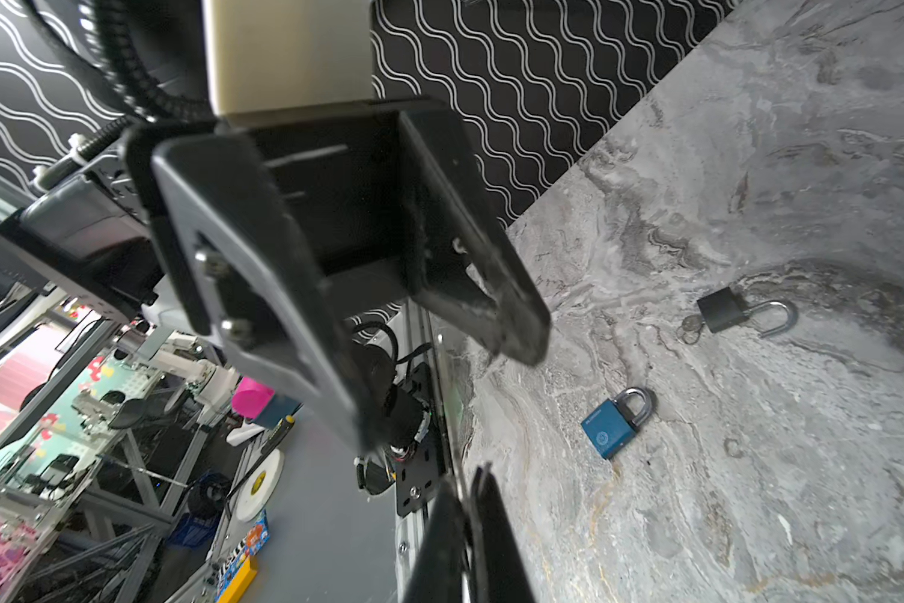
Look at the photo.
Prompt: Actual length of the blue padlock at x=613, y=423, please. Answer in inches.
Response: 2.6 in

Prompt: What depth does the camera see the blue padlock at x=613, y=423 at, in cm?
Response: 34.5 cm

